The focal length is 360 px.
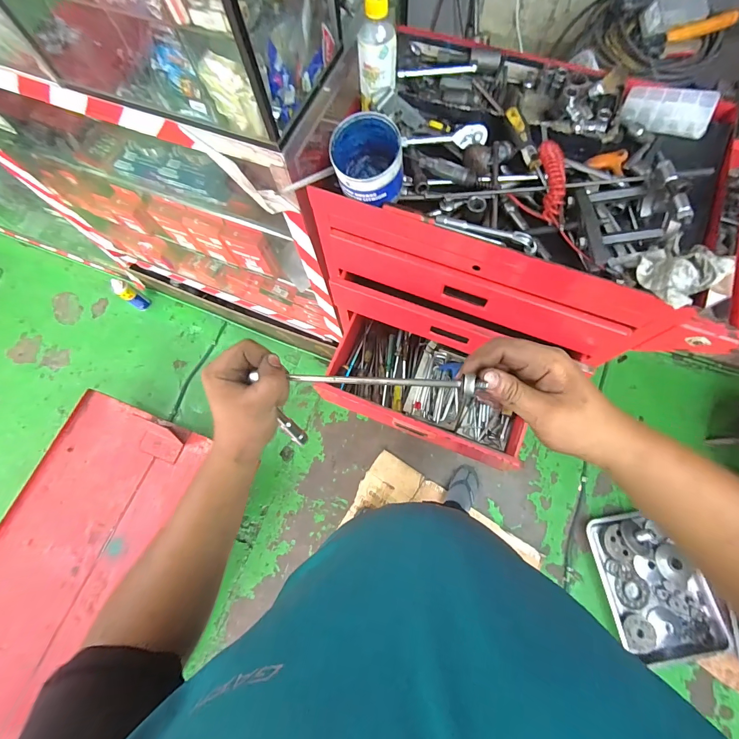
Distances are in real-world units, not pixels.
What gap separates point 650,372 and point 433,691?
5.727ft

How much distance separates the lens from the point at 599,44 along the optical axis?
1195 millimetres

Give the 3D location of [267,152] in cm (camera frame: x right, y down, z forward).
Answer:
(-15.7, -33.4, 54.9)

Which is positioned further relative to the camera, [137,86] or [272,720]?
[137,86]

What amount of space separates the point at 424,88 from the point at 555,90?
0.240m

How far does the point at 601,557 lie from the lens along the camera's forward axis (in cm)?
125.9

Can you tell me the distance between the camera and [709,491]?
25.1cm

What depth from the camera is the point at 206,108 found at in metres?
0.520

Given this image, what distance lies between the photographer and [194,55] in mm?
450

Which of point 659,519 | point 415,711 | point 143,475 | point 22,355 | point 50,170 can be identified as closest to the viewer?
point 415,711

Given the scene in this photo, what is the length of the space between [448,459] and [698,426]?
3.473ft

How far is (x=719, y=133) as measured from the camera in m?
0.569

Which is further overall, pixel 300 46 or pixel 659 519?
pixel 300 46

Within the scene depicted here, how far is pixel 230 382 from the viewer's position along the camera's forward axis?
32.4cm

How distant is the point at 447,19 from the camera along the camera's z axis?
135.9 cm

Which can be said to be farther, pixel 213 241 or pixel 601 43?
pixel 601 43

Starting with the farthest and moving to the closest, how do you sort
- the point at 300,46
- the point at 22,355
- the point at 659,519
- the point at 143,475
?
the point at 22,355 > the point at 143,475 > the point at 300,46 > the point at 659,519

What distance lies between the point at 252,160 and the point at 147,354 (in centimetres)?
137.8

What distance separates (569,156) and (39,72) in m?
0.923

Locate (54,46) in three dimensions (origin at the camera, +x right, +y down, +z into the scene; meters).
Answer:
(-0.480, -0.492, 0.545)

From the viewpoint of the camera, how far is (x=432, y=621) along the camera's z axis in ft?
0.777

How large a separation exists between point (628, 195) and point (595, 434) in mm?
472

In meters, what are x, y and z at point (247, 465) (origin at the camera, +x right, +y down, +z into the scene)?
(-0.122, 0.096, 0.358)
